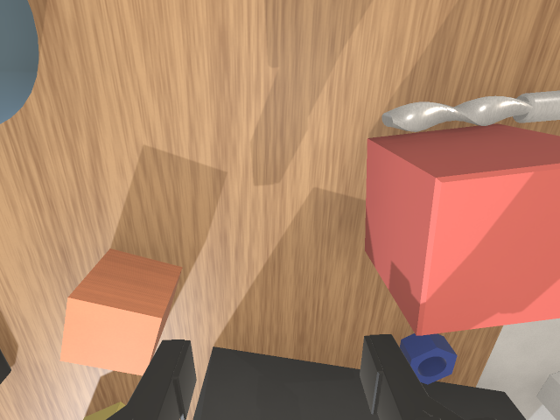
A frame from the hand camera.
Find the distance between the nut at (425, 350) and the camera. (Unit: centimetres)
16.2 cm
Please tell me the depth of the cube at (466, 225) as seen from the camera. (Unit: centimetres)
8.1 cm
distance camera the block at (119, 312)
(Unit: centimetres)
11.2 cm
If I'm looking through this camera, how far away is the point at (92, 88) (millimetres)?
111 mm
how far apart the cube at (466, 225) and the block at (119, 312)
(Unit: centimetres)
12.0 cm
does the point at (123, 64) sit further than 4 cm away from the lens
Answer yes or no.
Yes
